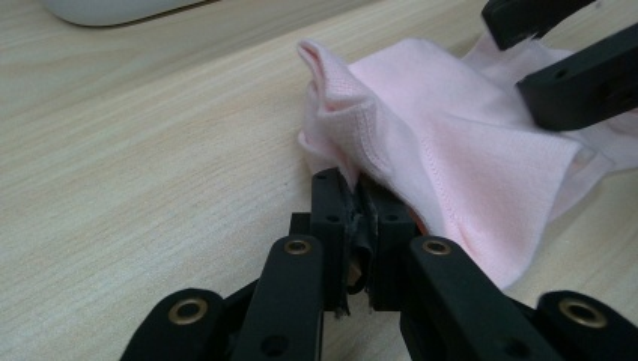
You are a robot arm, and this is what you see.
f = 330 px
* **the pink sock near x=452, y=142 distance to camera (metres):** 0.110
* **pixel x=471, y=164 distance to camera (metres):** 0.105
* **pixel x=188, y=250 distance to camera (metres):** 0.105
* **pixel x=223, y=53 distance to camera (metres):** 0.156
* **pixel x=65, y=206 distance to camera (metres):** 0.109
